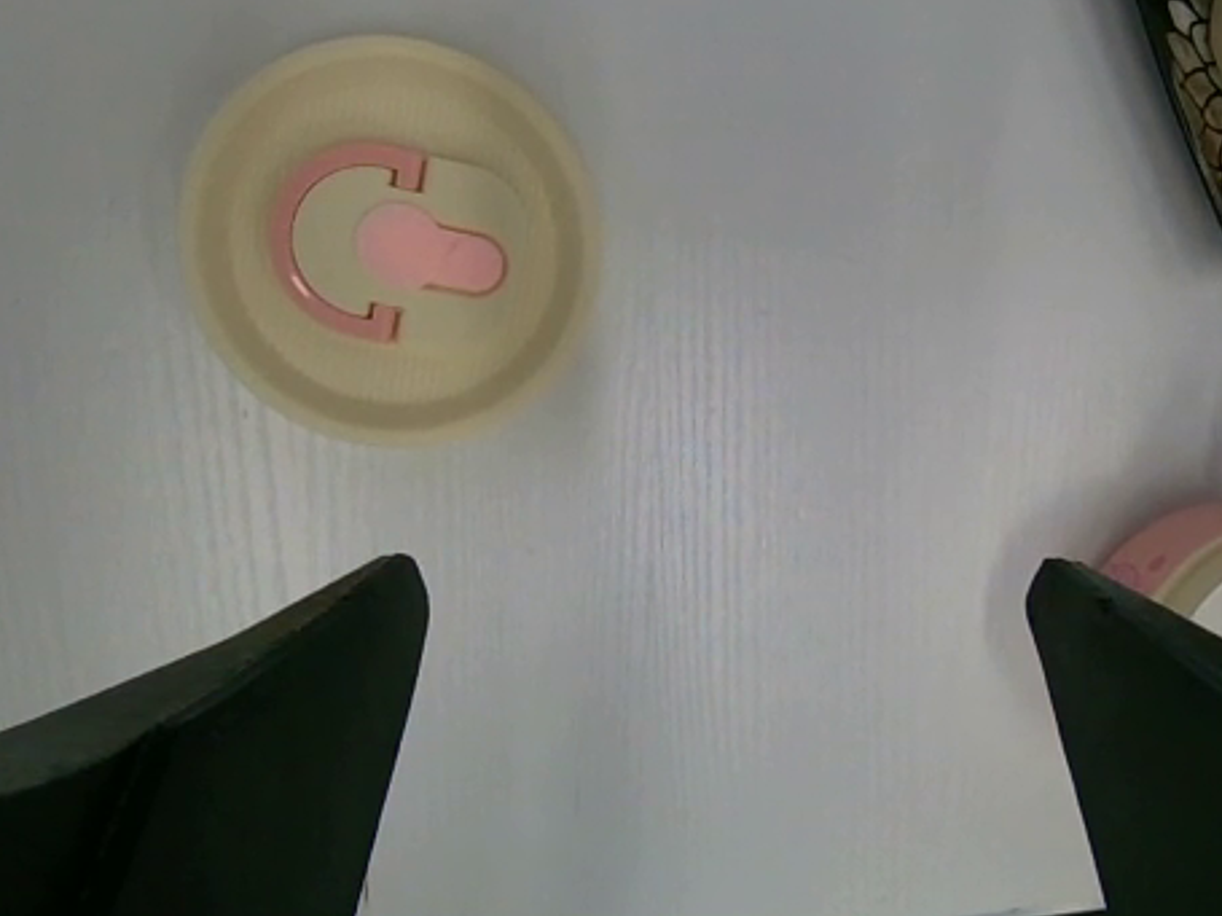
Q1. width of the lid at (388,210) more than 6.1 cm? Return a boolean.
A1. True

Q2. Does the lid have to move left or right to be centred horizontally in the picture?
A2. Right.

